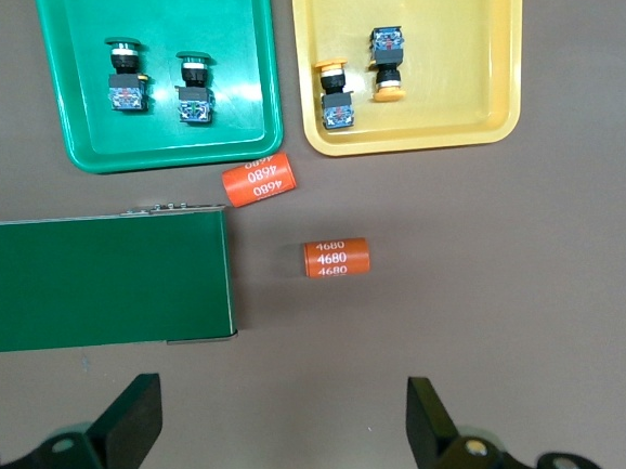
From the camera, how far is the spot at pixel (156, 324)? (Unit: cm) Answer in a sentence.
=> Along the camera's viewing axis, the spot at pixel (156, 324) is 48.5 centimetres out.
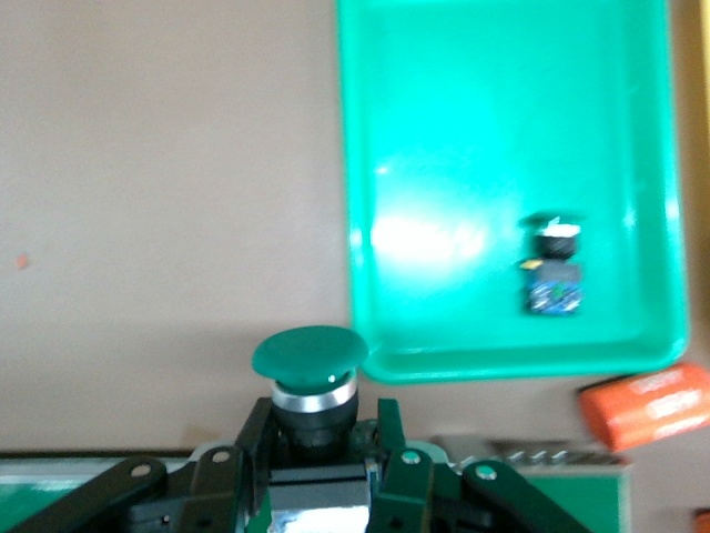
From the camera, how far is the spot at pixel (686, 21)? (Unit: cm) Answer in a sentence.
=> Along the camera's viewing axis, the spot at pixel (686, 21) is 34.8 centimetres out.
